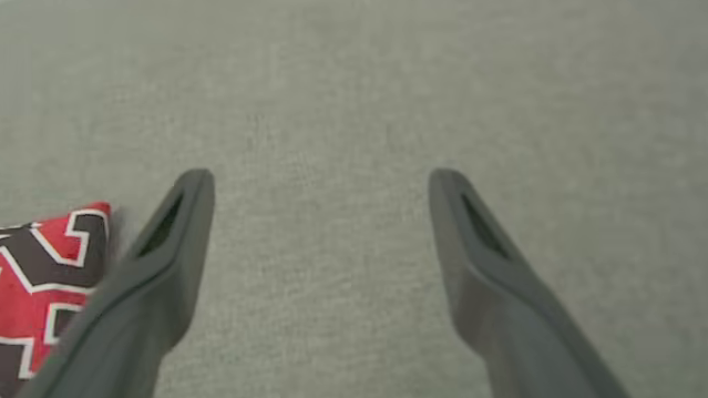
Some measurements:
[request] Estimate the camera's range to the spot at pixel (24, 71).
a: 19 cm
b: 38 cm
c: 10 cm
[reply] b: 38 cm
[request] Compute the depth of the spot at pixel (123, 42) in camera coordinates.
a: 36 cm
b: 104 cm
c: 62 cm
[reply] a: 36 cm
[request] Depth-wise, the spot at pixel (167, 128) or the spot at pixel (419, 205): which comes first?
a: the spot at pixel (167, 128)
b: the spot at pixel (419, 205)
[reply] b: the spot at pixel (419, 205)
